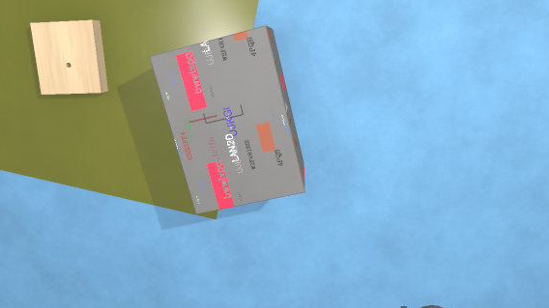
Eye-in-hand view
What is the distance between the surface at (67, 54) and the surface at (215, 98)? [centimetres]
18.4 cm.
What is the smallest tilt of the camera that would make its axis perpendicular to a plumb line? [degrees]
75°.
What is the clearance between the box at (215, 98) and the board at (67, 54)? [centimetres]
8.0 cm.
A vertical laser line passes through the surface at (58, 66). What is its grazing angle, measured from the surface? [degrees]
90°.
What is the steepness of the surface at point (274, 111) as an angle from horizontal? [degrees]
0°.
